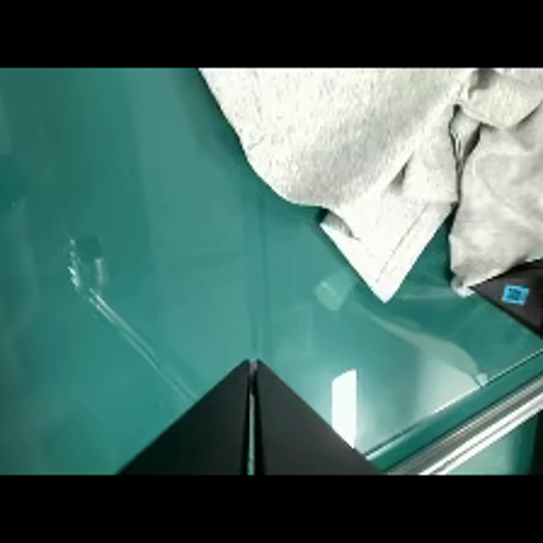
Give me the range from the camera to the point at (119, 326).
It's 292 mm away.
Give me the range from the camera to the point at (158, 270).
It's 293 mm away.
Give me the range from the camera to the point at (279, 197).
It's 318 mm away.
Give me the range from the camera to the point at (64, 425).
It's 294 mm away.
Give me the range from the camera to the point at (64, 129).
It's 246 mm away.
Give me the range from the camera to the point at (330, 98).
It's 302 mm away.
